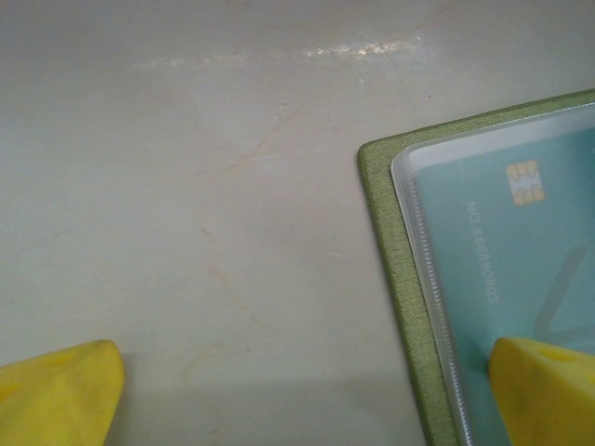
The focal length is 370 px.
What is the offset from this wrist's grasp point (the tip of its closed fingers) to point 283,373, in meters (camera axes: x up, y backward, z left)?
(-0.007, -0.008, 0.006)

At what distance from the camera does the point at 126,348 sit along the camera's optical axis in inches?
3.96

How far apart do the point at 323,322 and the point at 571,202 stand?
78mm

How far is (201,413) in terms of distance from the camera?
100 mm

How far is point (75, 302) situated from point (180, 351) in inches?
1.27

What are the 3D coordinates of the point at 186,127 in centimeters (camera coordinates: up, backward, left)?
(2.7, -10.4, 3.2)

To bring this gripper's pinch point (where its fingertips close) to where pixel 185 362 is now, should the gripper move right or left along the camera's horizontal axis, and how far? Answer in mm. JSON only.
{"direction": "left", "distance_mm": 33}

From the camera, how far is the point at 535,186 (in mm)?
104

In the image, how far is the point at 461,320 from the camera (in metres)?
0.102

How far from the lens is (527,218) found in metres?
0.103

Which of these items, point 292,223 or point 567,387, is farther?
point 292,223

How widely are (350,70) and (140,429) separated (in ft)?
0.384

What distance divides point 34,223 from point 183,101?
0.177 ft

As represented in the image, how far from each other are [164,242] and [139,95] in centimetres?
4.3

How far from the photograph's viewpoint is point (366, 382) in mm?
102

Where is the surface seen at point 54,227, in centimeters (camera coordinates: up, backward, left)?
(-0.1, -10.2, 6.8)

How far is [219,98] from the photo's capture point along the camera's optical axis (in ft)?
0.343

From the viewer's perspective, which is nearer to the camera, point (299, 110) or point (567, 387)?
point (567, 387)

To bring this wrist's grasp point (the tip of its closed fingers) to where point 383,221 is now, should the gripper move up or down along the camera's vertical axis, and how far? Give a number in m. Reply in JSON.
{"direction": "up", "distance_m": 0.035}

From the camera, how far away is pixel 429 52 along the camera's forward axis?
10.6 cm

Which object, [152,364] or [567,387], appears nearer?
[567,387]

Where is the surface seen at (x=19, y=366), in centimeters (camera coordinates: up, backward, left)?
(-3.1, -7.7, 5.9)

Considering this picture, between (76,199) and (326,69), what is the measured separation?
80 millimetres

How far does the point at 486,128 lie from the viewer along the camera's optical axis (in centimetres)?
10.6

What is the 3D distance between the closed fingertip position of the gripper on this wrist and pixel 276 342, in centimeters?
1.1
